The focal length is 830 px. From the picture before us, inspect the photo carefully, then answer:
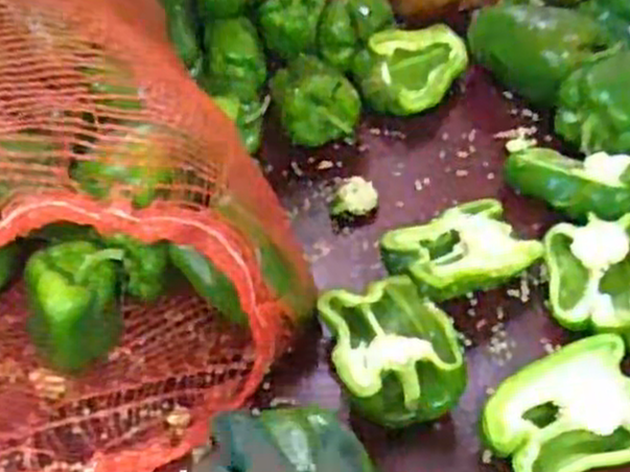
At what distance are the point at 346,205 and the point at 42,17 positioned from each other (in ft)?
0.86

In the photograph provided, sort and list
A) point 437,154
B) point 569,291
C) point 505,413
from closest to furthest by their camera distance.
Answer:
point 505,413, point 569,291, point 437,154

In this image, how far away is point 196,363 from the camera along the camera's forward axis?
0.56 m

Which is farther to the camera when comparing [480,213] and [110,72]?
[480,213]

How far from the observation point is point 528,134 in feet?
2.33

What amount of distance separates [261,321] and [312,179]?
0.625 ft

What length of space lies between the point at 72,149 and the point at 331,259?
21.8cm

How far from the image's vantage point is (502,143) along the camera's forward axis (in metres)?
0.70

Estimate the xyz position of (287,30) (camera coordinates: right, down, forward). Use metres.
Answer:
(-0.025, -0.186, 0.749)

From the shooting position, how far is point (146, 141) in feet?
1.67

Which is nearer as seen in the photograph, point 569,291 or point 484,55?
point 569,291

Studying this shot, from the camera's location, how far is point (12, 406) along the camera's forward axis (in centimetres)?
54.2

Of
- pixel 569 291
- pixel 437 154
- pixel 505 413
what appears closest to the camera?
pixel 505 413

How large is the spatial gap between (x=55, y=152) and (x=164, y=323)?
15.0cm

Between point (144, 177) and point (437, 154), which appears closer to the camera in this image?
point (144, 177)

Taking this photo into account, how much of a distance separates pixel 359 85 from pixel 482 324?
0.827ft

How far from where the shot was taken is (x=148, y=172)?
1.648 feet

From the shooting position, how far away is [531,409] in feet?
1.64

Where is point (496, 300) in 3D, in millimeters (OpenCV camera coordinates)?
(129, 46, 595)

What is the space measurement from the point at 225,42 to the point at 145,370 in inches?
12.91

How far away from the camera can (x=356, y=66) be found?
724 mm

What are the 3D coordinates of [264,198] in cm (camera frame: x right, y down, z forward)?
(-3.4, -2.5, 56.3)

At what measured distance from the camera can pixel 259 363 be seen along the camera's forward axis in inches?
21.04
